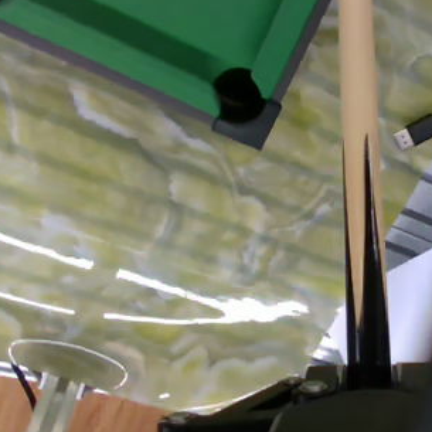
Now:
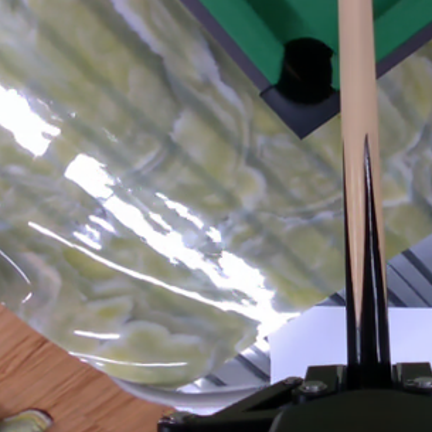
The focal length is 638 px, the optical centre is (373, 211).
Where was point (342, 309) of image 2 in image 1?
hidden
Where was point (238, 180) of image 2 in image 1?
[241, 211]
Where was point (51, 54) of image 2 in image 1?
[54, 175]
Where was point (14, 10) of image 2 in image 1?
[13, 153]
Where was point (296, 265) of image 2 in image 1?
[321, 261]
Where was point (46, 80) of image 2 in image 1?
[59, 197]
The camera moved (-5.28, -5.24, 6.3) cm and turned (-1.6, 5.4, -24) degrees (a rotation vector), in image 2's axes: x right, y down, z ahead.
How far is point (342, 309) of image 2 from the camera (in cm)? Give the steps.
In image 1: hidden, so can't triangulate
Depth by eye ≈ 58.1 cm
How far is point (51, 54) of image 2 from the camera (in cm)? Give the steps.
In image 1: (54, 175)
Lens distortion: small
Without the rotation = (54, 175) rotated by (1.6, -5.4, 24) degrees = (24, 8)
Shift in y = 8 − 54 = -46 px
Pixels from centre = 8 − 211 = -203 px
Depth = (focal length × move down − pixels from centre × move ahead) / shift = (638 × (-5.24) − (-203) × 6.3) / (-46) = (-3343.12 − (-1278.9)) / (-46) = -2064.22 / (-46) = 44.9 cm
